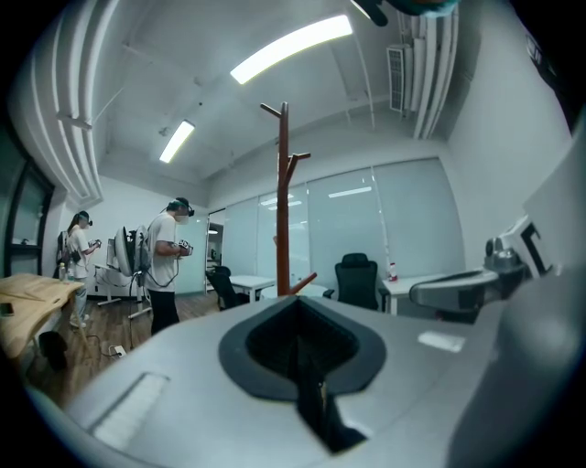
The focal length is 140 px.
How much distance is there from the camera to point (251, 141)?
99.78 inches

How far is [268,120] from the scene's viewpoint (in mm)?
2061

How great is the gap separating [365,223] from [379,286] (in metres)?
0.885

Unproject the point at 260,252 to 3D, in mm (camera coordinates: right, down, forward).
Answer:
(-636, 429, 2542)

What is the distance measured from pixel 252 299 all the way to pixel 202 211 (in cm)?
332.2

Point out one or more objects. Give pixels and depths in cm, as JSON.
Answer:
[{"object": "rack pole", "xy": [283, 210], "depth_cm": 35.6}]

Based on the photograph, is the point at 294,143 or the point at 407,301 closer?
the point at 407,301

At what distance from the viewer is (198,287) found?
3314mm

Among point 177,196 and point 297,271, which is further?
point 177,196

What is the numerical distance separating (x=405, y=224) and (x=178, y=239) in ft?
15.429

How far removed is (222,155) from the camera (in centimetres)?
287.2

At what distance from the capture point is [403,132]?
5.489 feet

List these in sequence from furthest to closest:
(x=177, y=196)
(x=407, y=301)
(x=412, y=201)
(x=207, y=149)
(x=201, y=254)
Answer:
(x=201, y=254), (x=177, y=196), (x=207, y=149), (x=412, y=201), (x=407, y=301)

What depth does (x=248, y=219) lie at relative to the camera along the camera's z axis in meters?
2.853

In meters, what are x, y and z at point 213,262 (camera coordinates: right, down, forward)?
(-2.450, 1.002, 3.811)

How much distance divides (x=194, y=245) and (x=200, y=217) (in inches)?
33.70

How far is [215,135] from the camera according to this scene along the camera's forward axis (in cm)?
225.5

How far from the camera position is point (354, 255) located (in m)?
1.659
